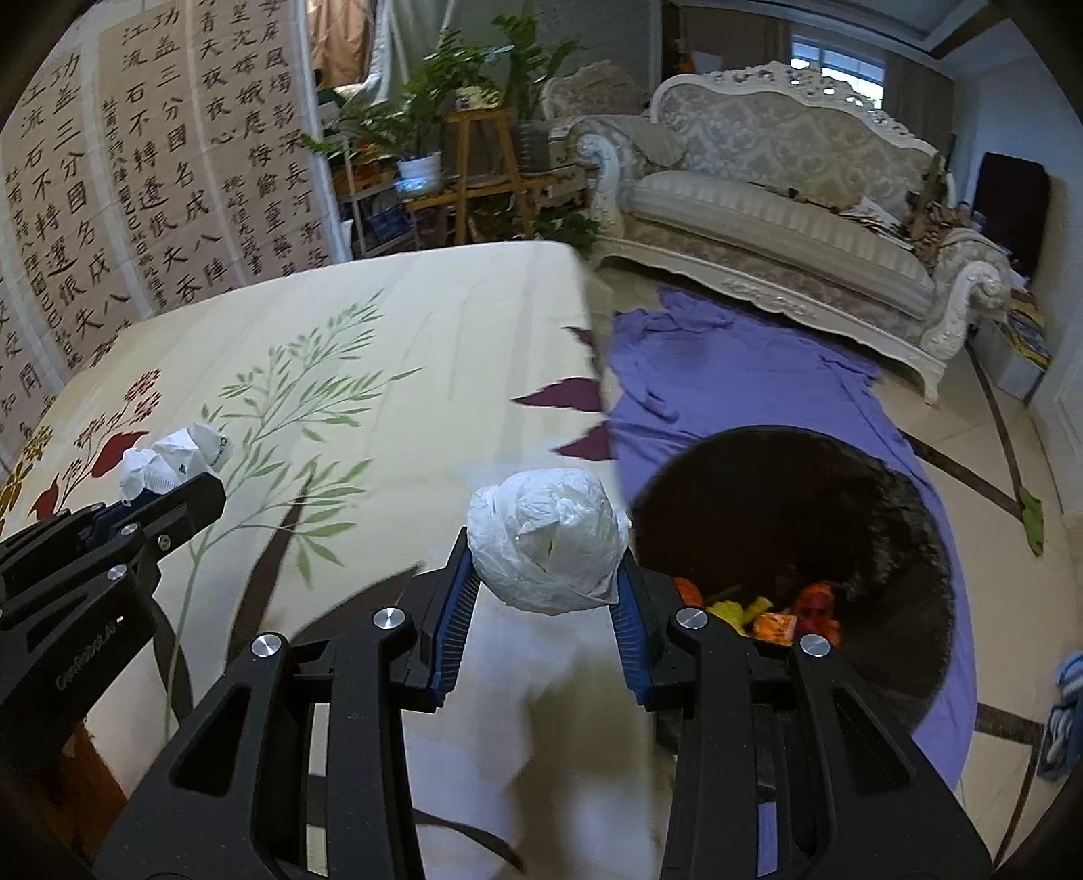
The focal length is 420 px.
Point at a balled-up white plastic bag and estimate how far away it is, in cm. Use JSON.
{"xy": [549, 542], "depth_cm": 9.5}
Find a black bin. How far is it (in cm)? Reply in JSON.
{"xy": [813, 515], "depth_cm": 31.5}
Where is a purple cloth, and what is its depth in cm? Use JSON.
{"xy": [732, 366], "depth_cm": 126.1}
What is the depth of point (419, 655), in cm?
7.1
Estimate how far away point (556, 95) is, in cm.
232.8
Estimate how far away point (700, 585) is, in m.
0.354
